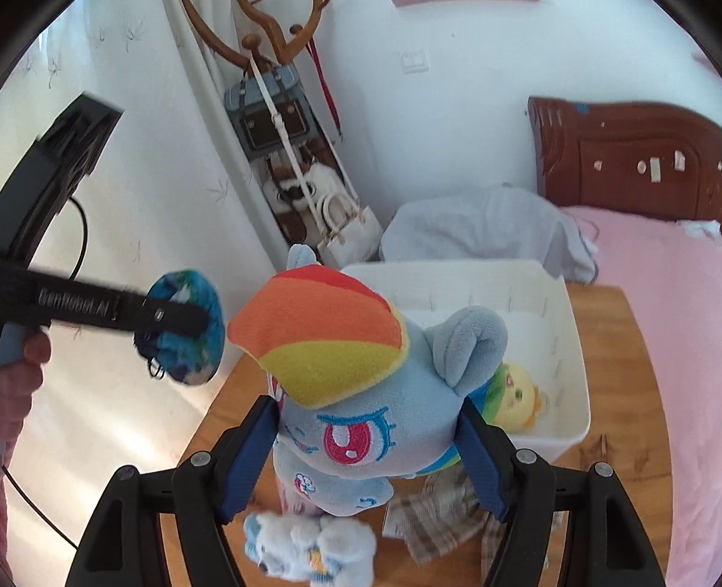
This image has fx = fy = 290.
Taking depth into account, what's the distance between the yellow plush doll @ (520, 397) and the point at (146, 173) in cm? If it isn't there, say "unknown". About 57.1 cm.
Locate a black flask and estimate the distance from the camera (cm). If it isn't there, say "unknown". unknown
So how far is the point at (260, 533) from the point at (319, 195) in cm? About 71.6 cm.
